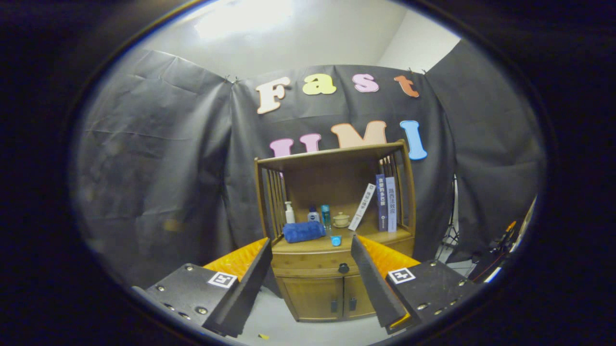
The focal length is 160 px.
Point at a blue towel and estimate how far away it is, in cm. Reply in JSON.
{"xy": [303, 231], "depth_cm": 61.0}
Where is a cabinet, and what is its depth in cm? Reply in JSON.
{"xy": [320, 292], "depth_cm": 47.6}
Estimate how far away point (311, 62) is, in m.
1.010
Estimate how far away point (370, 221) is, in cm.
77.3
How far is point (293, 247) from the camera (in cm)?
54.5
